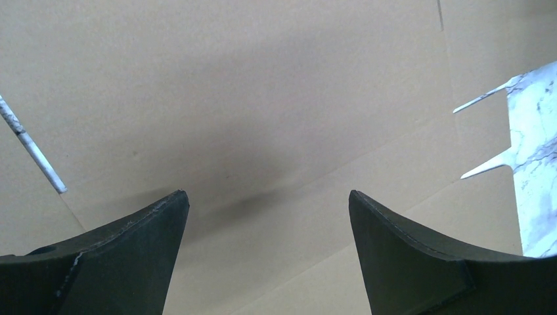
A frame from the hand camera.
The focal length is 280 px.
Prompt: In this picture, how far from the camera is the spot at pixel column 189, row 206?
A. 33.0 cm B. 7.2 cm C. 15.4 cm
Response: C

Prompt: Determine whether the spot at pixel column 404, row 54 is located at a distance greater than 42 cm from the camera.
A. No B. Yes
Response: A

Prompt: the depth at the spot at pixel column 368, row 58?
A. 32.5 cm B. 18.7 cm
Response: B

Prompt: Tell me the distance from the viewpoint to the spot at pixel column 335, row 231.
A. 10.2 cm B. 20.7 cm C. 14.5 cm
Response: B

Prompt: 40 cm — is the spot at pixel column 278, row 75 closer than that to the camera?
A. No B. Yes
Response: B

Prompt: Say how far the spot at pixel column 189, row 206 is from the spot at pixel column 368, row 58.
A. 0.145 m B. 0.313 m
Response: A

